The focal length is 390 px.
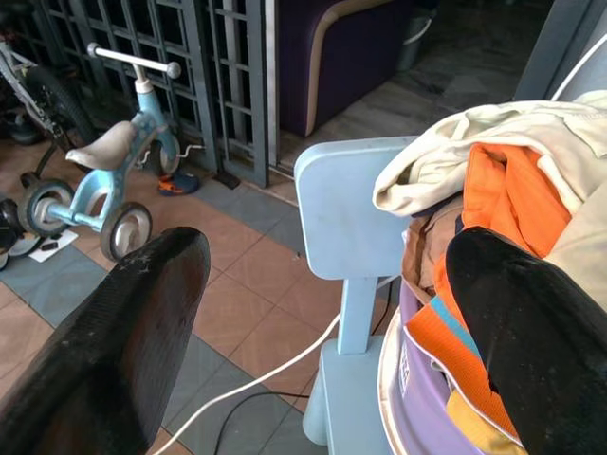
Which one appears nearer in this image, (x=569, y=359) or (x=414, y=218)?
(x=569, y=359)

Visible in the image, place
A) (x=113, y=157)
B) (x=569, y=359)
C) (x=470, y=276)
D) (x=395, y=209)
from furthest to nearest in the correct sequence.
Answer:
(x=113, y=157)
(x=395, y=209)
(x=470, y=276)
(x=569, y=359)

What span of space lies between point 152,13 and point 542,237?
129.3 cm

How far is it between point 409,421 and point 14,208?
127.3cm

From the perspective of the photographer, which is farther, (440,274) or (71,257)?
(71,257)

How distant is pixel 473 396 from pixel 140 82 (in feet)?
4.051

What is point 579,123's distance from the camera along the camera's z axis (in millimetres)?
272

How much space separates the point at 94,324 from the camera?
6.0cm

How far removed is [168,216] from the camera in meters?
1.293

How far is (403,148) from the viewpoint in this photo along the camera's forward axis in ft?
1.371

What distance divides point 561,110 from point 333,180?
220 millimetres

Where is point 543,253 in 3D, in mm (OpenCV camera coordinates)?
(140, 16, 229)

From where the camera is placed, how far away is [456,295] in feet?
0.335

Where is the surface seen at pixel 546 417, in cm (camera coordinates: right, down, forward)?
(4.1, 3.3, 6.7)

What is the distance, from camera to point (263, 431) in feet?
2.809

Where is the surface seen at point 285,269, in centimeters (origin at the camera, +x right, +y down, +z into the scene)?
(-6.6, 12.6, 114.5)

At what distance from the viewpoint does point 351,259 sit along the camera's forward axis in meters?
0.499

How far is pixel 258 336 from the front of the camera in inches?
39.38

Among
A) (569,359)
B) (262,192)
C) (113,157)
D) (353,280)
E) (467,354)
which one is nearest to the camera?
(569,359)

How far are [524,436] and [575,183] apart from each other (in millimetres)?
214

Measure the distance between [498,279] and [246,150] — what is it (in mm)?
1327

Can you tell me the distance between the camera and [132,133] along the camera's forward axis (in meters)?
1.168

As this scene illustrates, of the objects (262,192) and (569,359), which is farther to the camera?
(262,192)
